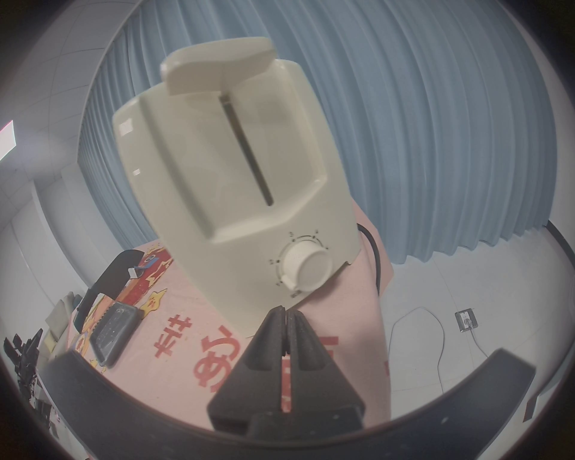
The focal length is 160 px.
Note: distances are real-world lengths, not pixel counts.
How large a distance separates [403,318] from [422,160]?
2.538 feet

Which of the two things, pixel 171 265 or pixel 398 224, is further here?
pixel 398 224

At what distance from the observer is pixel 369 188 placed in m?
0.705

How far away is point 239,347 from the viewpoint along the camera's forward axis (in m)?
0.098

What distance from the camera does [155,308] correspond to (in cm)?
16.3

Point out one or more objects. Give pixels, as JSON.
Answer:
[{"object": "lever", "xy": [219, 62]}, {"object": "dial", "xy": [305, 267]}]

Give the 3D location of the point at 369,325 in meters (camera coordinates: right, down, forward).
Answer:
(0.054, 0.063, 0.086)

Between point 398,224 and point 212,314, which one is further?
point 398,224

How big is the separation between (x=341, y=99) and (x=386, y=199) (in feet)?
1.695

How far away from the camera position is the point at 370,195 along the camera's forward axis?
28.62 inches

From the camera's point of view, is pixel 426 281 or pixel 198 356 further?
pixel 426 281

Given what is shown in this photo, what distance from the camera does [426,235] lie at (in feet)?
2.415

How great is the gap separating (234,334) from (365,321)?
0.103 meters

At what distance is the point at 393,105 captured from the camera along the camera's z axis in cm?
44.2

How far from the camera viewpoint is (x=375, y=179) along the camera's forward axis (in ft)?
2.227

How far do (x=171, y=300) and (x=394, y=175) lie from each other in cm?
86.8

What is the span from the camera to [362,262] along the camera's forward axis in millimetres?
133

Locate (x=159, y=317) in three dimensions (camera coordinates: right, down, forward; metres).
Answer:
(-0.160, 0.110, 0.144)
